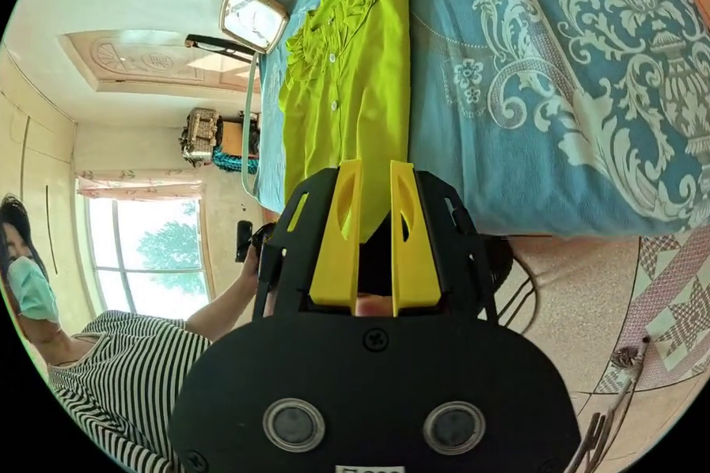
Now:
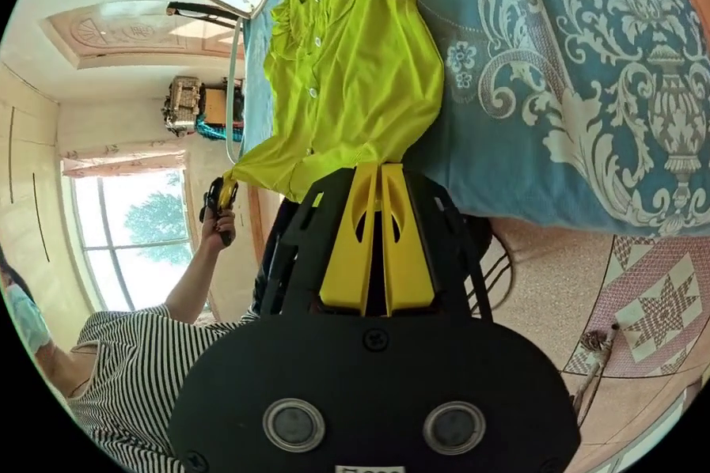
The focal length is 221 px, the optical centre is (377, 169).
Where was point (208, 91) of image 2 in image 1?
[225, 124]
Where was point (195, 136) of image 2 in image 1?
[212, 167]
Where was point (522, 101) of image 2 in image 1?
[532, 109]
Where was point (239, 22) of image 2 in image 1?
[255, 57]
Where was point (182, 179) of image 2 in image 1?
[197, 209]
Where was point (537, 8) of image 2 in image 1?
[537, 17]
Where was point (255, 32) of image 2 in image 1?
[270, 66]
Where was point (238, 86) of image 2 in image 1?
[254, 120]
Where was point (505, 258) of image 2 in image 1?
[528, 283]
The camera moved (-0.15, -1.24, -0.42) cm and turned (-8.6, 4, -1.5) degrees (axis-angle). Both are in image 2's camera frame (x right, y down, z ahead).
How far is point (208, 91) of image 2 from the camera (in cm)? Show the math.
Match in image 1: (225, 124)
Lens distortion: too large to triangulate
Estimated depth ≈ 174.8 cm
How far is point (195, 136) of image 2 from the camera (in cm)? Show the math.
Match in image 1: (212, 167)
Lens distortion: too large to triangulate
Estimated depth ≈ 211.6 cm
